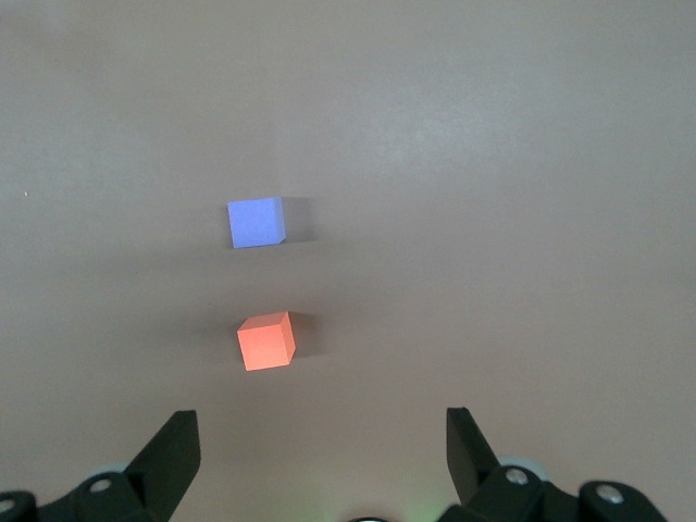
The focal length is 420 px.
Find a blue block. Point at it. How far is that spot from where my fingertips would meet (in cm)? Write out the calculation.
Where the fingertips would meet: pixel (322, 415), depth ≈ 16.4 cm
Blue block: pixel (257, 223), depth ≈ 53.9 cm
Forward = object depth − fingertip depth = 53.9 − 16.4 = 37.5 cm
Right of the fingertips ≈ -10.9 cm
Down from the fingertips ≈ -11.0 cm
Distance = √(forward² + right² + down²) = √(37.5² + (-10.9)² + (-11.0)²) = 40.6 cm
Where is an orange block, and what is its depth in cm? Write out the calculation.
Location: (266, 342)
Edge pixels: (261, 315), (271, 366)
Size in the image = √((271 − 261)² + (366 − 315)²) = 52 px
Actual size ≈ 7.5 cm
Depth = focal length × actual size / size in the image = 420 × 7.5 / 52 = 60.6 cm
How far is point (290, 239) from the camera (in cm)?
60.8
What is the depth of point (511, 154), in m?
0.57
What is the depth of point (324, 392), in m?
0.66
